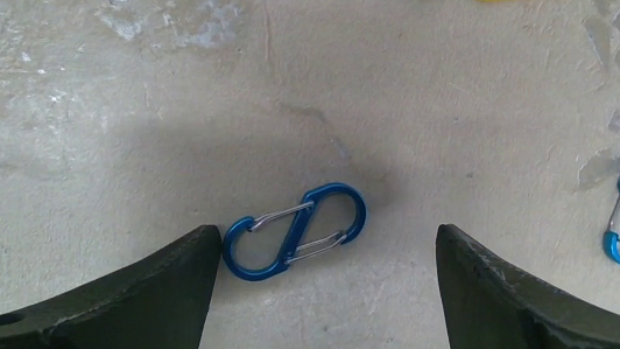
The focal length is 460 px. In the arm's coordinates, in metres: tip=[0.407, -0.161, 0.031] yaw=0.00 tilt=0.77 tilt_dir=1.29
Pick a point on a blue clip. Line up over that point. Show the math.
Blue clip: at (290, 253)
Going straight down, the gripper lands at: (317, 224)
Gap right in the picture ≈ -0.010 m
Gap up in the picture ≈ -0.010 m
Picture right, in the arm's axes = (cos(yaw), sin(yaw)) = (cos(0.00), sin(0.00)) = (1.000, 0.000)
Picture up, in the arm's axes = (-sin(yaw), cos(yaw)) = (0.000, 1.000)
Move = gap right · picture right + gap up · picture up = -0.010 · (1.000, 0.000) + (-0.010) · (0.000, 1.000) = (-0.010, -0.010) m
Goal = tip + move = (0.407, -0.161) + (-0.010, -0.010) = (0.397, -0.171) m
Distance to move = √((-0.010)² + (-0.010)²) = 0.014 m
Lined up before the move (within 0.02 m)? 0.014 < 0.02, so yes
